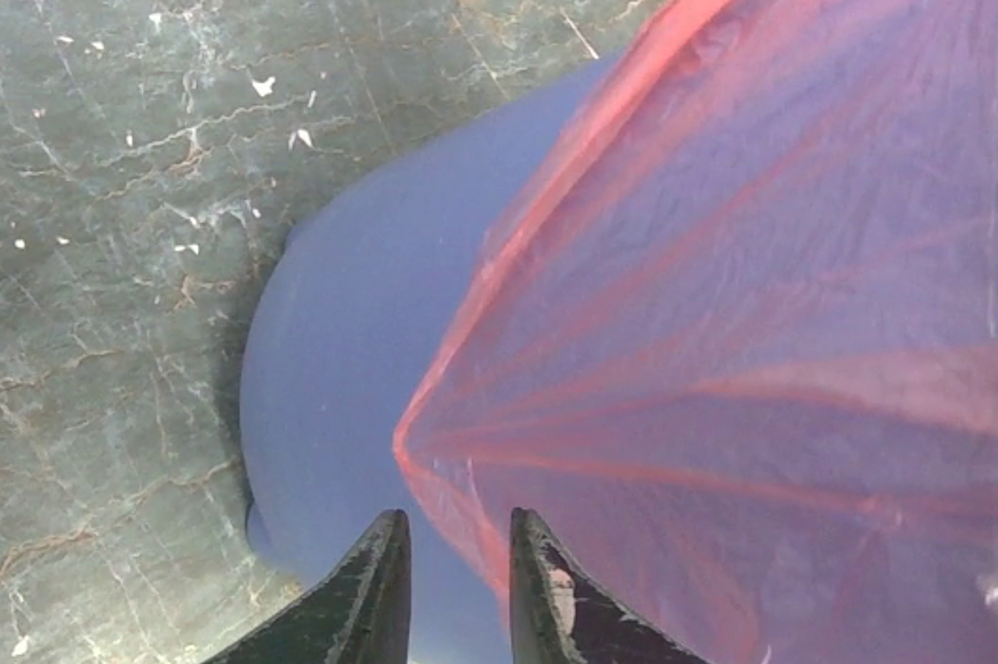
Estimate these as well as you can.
What's the horizontal offset of the trash bag located at (x=817, y=276) from the tool tip in this view? Report lengths in cm.
Answer:
5.2 centimetres to the right
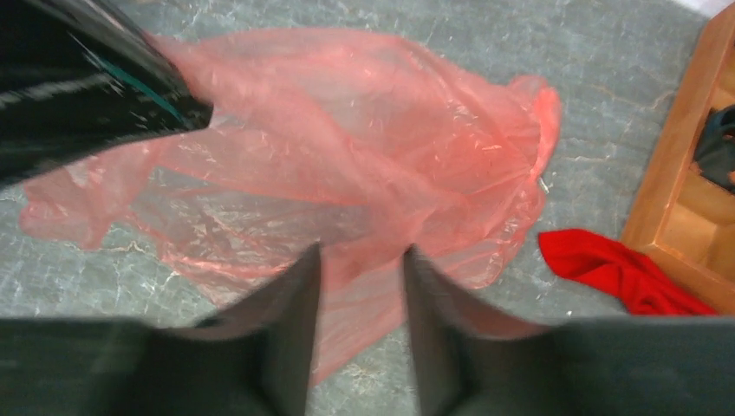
What's the horizontal offset of the red cloth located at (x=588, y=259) from the tool tip in this view? Report lengths in cm.
Answer:
21.4 centimetres to the right
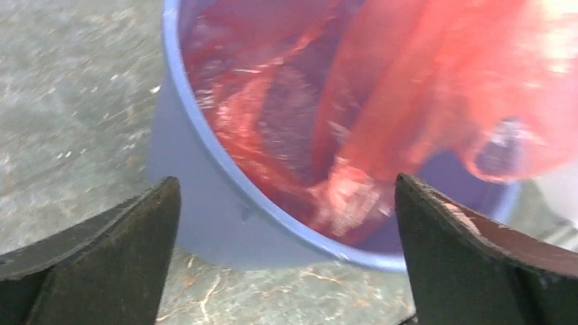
What's the horizontal offset of the trash bag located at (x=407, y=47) from the tool tip in this view? Report lengths in cm.
Answer:
5.4 centimetres to the right
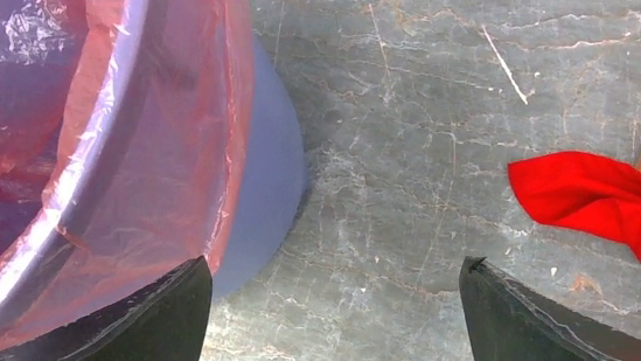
What's the horizontal offset of the trash bag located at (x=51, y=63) from the tool tip in this view? Report lengths in cm.
Answer:
14.3 centimetres to the left
